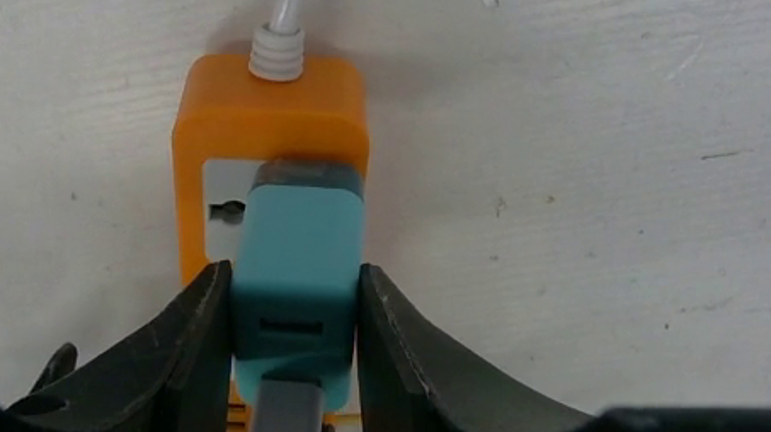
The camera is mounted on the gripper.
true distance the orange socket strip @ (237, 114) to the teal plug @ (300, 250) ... 3.9 centimetres.
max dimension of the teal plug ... 4.9 centimetres.
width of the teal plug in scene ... 2.4 centimetres.
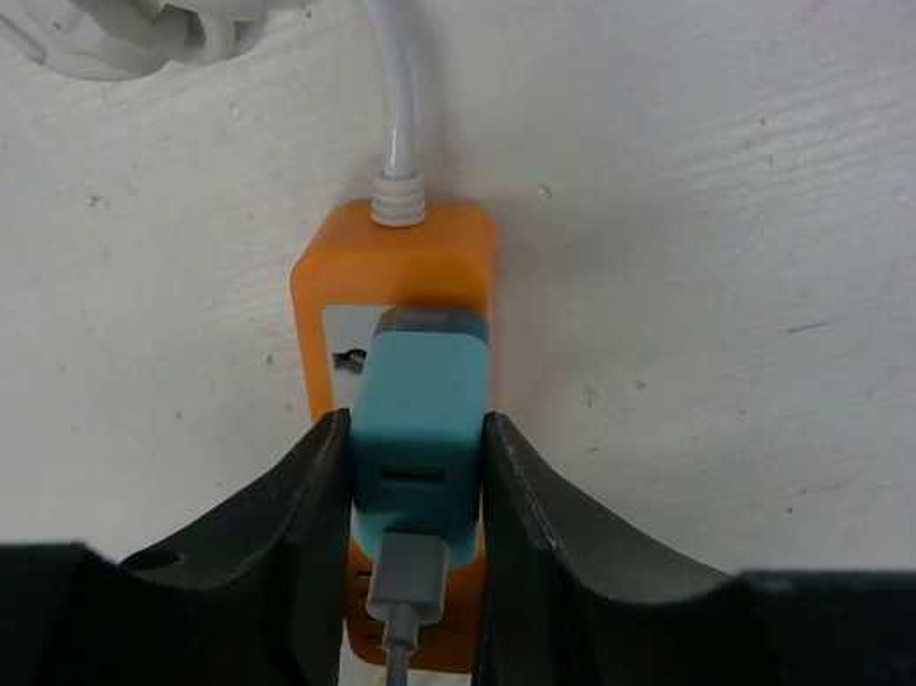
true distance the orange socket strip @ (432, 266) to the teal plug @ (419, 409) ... 3.7 centimetres.
